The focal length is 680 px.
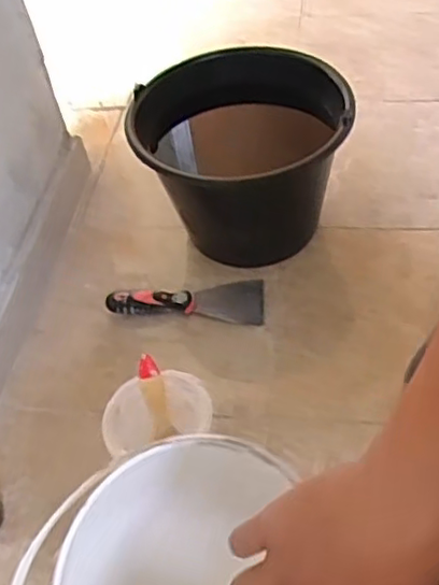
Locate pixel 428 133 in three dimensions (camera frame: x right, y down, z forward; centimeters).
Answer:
(32.0, -24.3, 100.0)

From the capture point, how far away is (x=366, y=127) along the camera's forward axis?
1.02 m

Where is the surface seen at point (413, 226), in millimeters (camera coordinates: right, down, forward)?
(263, -90, 899)

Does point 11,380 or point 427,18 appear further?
point 427,18

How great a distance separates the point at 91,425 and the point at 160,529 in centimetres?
19.0

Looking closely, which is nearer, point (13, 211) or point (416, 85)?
point (13, 211)

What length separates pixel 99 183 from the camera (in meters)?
1.04

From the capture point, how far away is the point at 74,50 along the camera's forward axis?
5.423 feet

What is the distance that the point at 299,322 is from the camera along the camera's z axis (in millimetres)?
827

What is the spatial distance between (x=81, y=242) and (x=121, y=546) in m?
0.46

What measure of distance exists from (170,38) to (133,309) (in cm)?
79.9

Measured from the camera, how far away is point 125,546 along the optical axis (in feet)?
2.00

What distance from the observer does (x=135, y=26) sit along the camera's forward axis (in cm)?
151.8

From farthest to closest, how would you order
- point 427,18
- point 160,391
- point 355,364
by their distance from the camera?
point 427,18, point 355,364, point 160,391

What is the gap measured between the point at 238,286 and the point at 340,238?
156mm

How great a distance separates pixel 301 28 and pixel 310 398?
772 mm

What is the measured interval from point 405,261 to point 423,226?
2.74 inches

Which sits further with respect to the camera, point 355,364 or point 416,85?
point 416,85

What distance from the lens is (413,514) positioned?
30.8cm

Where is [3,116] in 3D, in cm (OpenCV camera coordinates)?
(-26.1, -21.4, 82.0)

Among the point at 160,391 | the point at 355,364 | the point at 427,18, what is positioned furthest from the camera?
the point at 427,18

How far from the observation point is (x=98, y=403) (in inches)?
31.04

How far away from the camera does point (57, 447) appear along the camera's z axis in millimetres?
762
